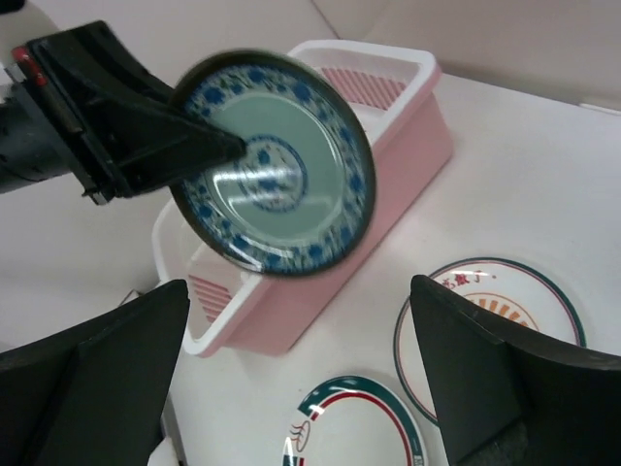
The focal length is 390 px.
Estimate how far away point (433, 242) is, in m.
0.47
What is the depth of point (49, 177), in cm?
26.9
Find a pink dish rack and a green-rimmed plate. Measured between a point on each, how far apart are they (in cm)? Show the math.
Pink dish rack: at (243, 310), depth ~ 41.8 cm
Green-rimmed plate: at (285, 211), depth ~ 26.4 cm
Offset across the image ~ 11.3 cm
Depth offset = 41.8 - 26.4 = 15.4 cm
Distance = sqrt(offset across the image**2 + depth offset**2) = sqrt(11.3**2 + 15.4**2) = 19.1 cm
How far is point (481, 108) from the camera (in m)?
0.52
